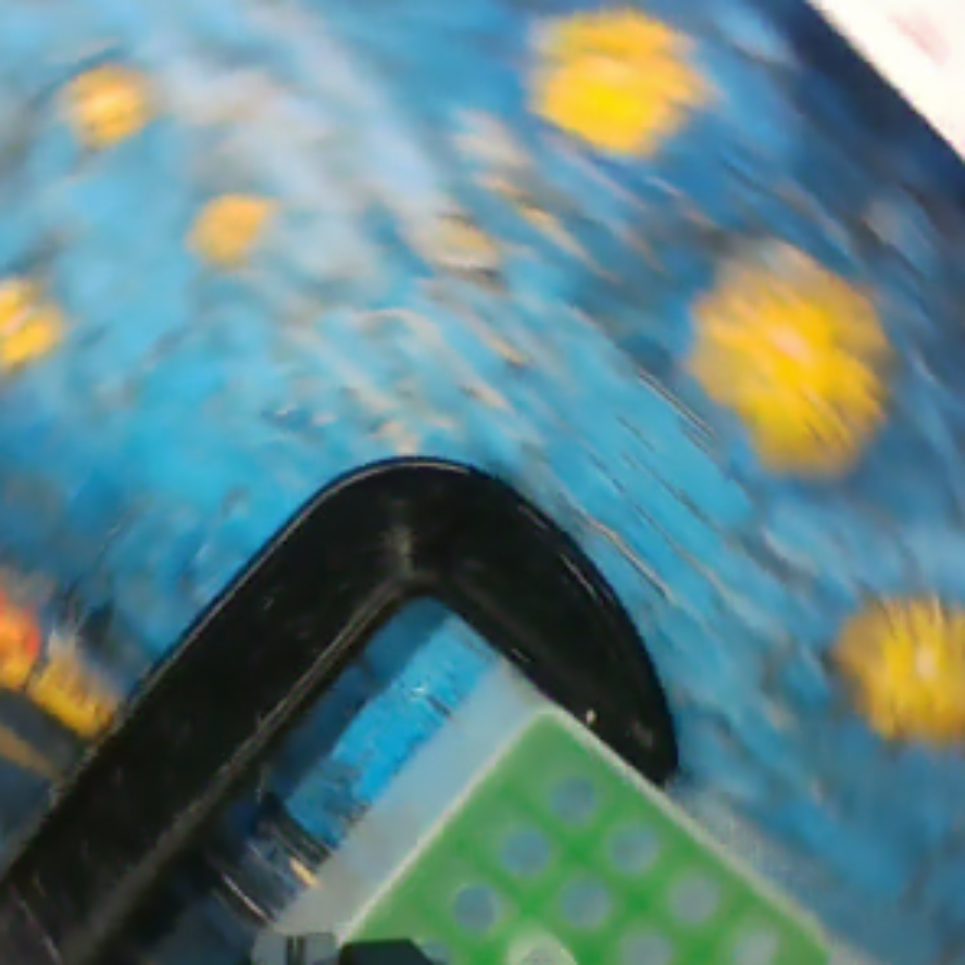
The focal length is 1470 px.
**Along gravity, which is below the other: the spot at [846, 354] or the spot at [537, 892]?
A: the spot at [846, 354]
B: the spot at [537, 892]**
A

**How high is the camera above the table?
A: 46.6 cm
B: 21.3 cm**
A

